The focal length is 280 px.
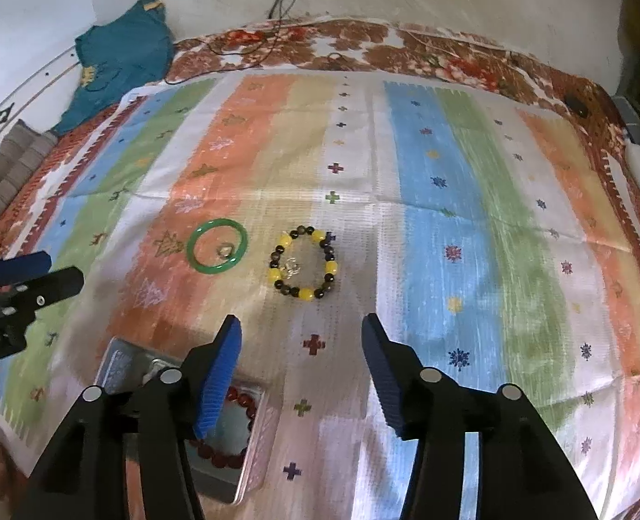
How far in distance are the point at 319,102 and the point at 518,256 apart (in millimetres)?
419

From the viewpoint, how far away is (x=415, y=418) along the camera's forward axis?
0.221 feet

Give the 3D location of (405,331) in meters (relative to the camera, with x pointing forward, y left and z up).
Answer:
(0.250, -0.080, -0.066)

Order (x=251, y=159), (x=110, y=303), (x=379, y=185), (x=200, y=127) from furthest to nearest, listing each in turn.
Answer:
(x=200, y=127), (x=251, y=159), (x=379, y=185), (x=110, y=303)

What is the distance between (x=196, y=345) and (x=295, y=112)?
407 mm

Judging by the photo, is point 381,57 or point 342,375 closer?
point 342,375

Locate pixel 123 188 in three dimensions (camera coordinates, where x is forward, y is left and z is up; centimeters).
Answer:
(36.7, 31.7, 11.5)

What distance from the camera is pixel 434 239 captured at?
300 mm

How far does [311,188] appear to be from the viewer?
344 millimetres

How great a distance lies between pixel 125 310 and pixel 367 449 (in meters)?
0.281

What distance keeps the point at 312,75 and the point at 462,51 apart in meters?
0.467

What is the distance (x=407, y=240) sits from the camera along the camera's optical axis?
0.298 meters

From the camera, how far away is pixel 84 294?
267mm

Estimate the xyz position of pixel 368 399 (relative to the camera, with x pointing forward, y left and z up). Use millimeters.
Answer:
(207, -40, -112)

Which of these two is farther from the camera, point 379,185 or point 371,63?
point 371,63

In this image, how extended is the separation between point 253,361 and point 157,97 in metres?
0.700

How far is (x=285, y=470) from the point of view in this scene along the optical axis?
7.10 inches

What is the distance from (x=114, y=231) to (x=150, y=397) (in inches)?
14.15

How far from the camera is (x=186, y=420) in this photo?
0.204 feet

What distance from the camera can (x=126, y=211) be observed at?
341mm

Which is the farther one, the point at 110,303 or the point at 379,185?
the point at 379,185

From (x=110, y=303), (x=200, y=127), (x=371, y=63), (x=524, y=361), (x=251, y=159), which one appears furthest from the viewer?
(x=371, y=63)

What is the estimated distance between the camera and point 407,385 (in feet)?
0.253
